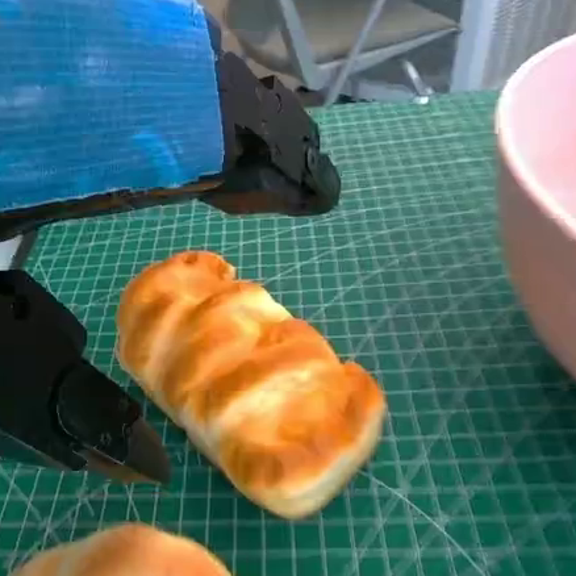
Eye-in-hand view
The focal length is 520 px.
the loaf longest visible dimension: 0.105 m
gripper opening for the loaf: 0.054 m
